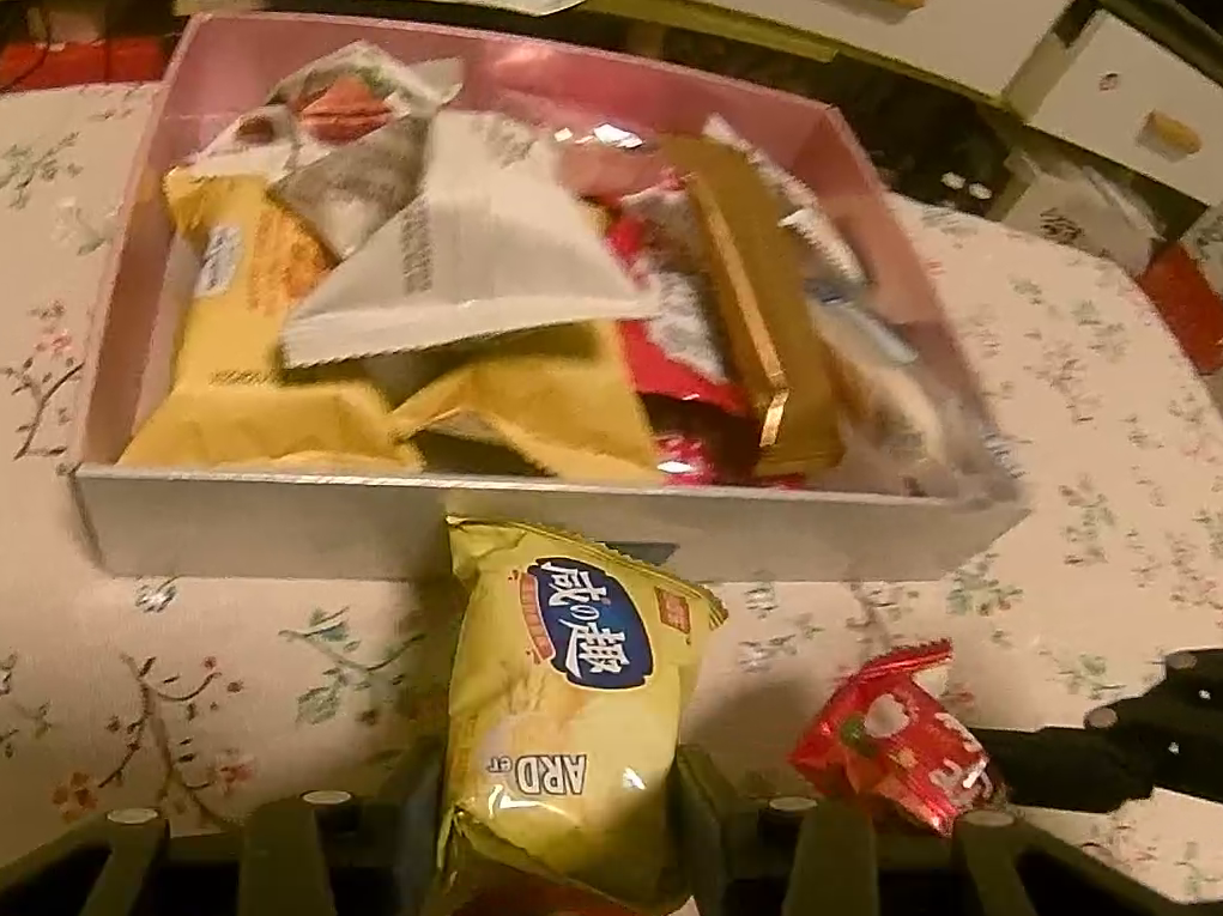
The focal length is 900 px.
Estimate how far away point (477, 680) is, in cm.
14.7
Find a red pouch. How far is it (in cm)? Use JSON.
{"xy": [887, 750], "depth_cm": 16.7}
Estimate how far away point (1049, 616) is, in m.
0.28
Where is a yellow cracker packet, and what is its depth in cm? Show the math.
Location: (574, 674)
Edge pixels: (449, 698), (677, 732)
Apparent size = sqrt((677 - 449)^2 + (732 - 698)^2) = 231 px
Real size: about 3.8 cm
Depth = focal length * real size / apparent size = 900 * 3.8 / 231 = 14.8 cm
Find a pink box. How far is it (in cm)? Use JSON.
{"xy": [149, 517], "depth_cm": 17.6}
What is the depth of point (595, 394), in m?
0.21
